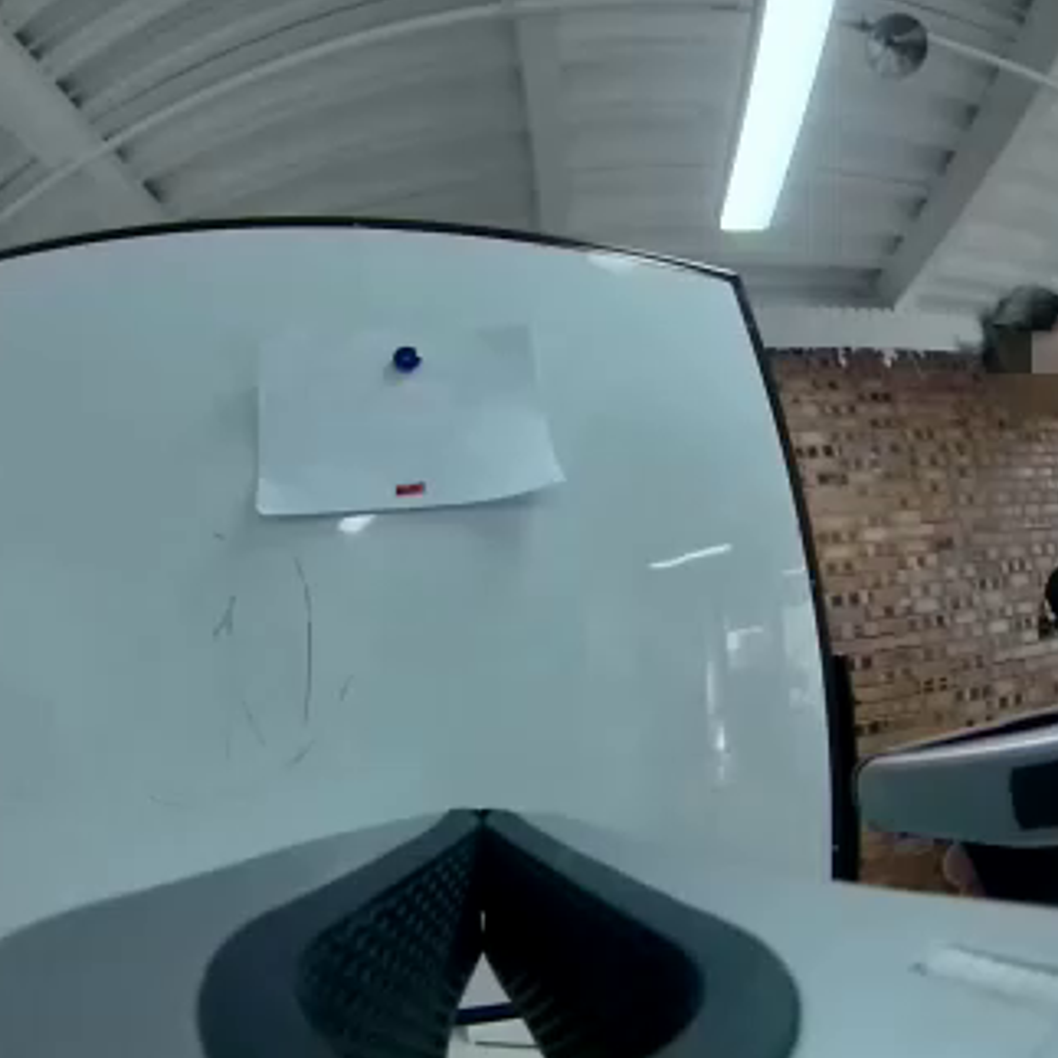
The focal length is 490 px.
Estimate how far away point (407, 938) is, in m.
0.076
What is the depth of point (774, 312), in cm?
189.7
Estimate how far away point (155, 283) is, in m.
0.471
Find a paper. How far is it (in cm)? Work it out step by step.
Location: (355, 434)
Edge pixels: (259, 426), (541, 412)
Size in the image = sqrt((541 - 259)**2 + (426 - 412)**2) = 282 px
Physical size ~ 28.6 cm
Distance = focal length * physical size / size in the image = 490 * 28.6 / 282 = 49.7 cm
